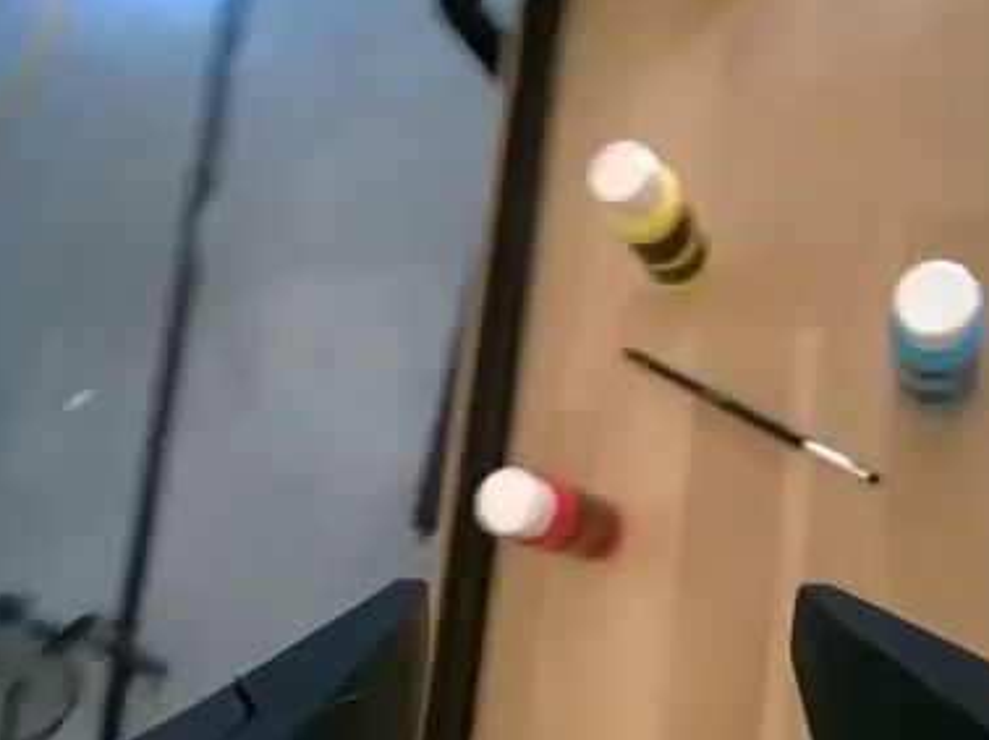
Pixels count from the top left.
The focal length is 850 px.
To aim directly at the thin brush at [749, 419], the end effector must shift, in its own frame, down.
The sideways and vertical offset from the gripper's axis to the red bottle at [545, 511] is 0.5 cm left and 7.9 cm down.
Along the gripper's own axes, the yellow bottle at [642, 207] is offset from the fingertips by 3.6 cm right, 3.8 cm up and 27.8 cm forward.
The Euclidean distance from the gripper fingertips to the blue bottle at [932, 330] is 23.0 cm.
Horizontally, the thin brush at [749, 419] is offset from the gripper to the right.
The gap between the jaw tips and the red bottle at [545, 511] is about 23.9 cm.
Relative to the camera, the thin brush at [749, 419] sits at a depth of 40.5 cm.
